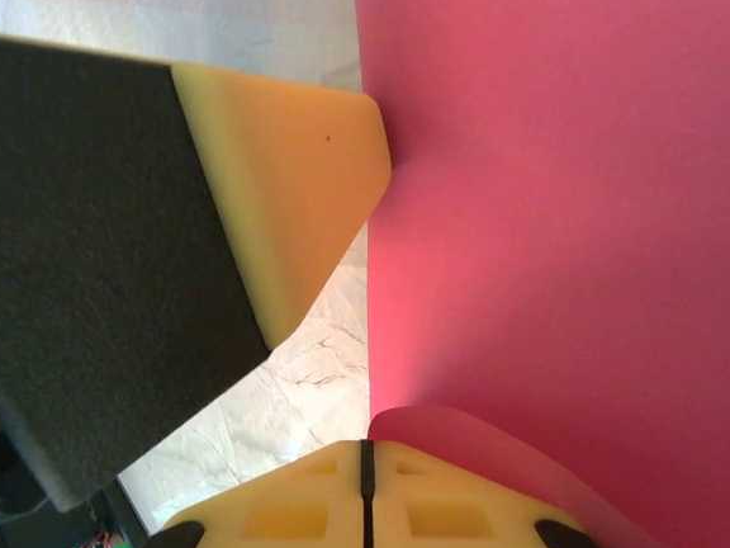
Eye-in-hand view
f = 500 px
The distance from the camera to the sheet at (569, 227) is 2.7 inches.
Comparing how far the spot at pixel (445, 133) and the spot at pixel (264, 381) are from the camera, the nearer is the spot at pixel (445, 133).
Straight-line distance, the sheet at (569, 227) to the spot at pixel (379, 95): 1.6 inches.
The spot at pixel (351, 15) appears at a camera distance of 3.5 inches.
The spot at pixel (69, 376) is at a depth of 2.2 inches.
The camera depth at the spot at pixel (379, 95) is 3.4 inches.
The distance between the lens and the spot at pixel (603, 95) is 2.4 inches.
Straight-line distance, the spot at pixel (69, 376) to the spot at pixel (351, 15): 2.9 inches.
